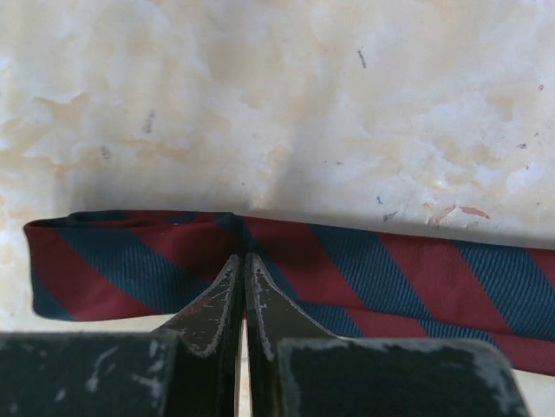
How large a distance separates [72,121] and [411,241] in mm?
155

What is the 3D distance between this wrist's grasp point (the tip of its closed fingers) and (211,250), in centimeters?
1.4

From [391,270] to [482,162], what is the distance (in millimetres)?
53

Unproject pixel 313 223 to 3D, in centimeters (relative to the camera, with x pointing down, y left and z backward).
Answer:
(0.6, -1.5, -15.8)

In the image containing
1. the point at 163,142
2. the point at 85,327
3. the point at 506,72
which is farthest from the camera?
the point at 85,327

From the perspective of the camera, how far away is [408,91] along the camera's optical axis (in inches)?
5.66

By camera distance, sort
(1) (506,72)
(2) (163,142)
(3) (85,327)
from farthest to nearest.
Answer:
(3) (85,327) → (2) (163,142) → (1) (506,72)

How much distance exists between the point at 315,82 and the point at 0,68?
5.68 inches

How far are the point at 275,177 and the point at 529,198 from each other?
97mm

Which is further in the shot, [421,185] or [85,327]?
[85,327]

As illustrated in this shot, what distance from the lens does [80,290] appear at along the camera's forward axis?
0.153m

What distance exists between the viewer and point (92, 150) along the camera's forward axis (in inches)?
6.53

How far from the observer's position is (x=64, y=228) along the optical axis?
0.482 feet

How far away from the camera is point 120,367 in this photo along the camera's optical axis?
31 millimetres

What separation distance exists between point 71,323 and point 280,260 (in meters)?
0.117

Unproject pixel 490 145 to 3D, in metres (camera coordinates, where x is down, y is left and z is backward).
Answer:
(-0.023, -0.079, -0.144)

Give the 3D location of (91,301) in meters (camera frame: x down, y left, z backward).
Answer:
(0.039, 0.079, -0.154)

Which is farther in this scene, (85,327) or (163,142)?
(85,327)

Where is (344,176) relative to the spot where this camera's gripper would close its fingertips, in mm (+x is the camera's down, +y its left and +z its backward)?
(-34, -40, -5)

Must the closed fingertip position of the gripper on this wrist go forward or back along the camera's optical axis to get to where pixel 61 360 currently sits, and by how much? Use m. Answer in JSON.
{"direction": "back", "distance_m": 0.118}

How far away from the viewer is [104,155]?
16.6 centimetres

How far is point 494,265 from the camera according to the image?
141 millimetres

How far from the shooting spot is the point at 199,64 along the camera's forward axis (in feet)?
0.499

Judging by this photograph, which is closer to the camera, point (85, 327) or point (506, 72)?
point (506, 72)

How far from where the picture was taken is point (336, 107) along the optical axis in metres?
0.148

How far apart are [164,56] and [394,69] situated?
92 millimetres

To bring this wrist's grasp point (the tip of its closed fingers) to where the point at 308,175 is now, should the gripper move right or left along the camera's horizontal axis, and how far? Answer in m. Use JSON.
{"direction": "right", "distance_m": 0.025}
